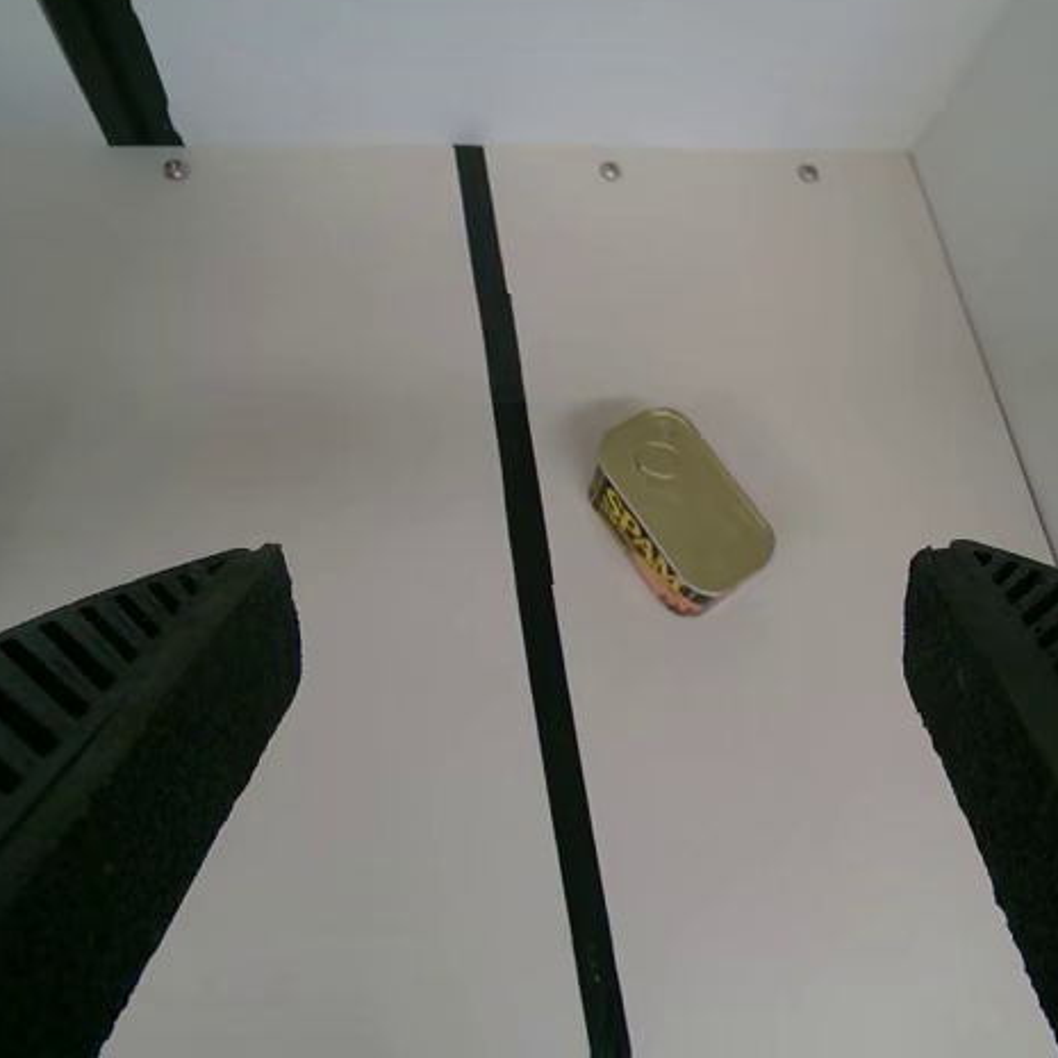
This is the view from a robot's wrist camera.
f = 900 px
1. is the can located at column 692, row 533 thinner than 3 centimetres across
no
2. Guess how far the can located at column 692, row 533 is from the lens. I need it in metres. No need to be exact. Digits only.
0.44
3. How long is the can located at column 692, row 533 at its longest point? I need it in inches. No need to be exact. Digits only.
4
